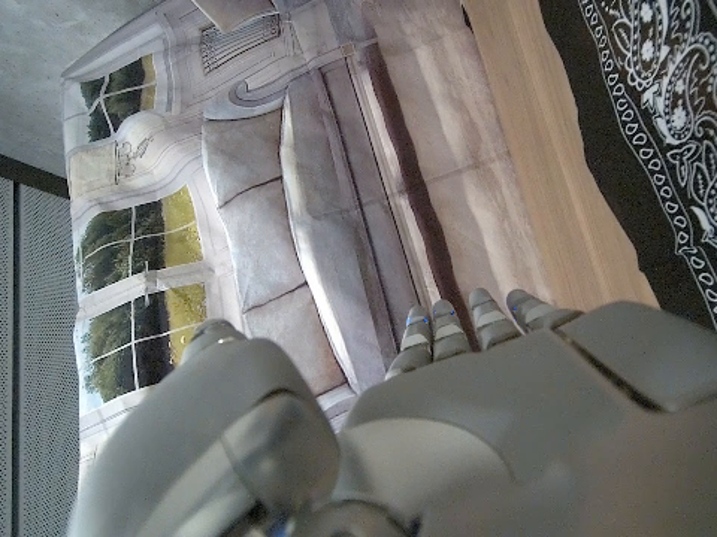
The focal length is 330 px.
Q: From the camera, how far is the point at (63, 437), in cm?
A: 122.1
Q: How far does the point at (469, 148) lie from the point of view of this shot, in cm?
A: 55.1
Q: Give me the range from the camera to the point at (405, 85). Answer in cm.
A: 60.5
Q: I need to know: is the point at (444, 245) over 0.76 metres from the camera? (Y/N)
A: N
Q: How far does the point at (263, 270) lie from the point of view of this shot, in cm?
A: 60.9
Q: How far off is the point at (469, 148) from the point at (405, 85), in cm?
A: 16.5
